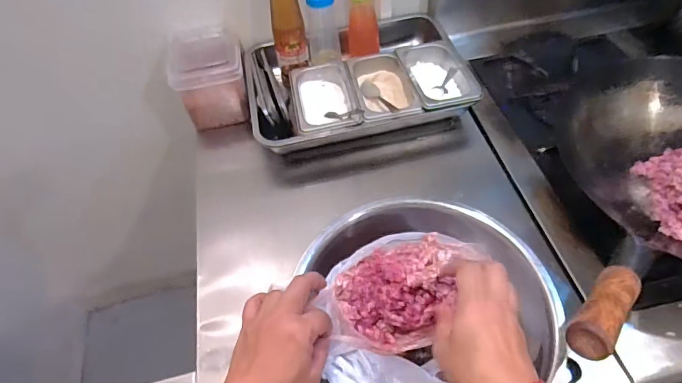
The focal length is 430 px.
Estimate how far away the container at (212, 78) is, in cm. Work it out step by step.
Endpoints: (207, 26), (207, 129)
True size ≈ 18.8 cm
Apparent size = 129 - 26 = 103 px
Depth = focal length * true size / apparent size = 430 * 18.8 / 103 = 78.5 cm
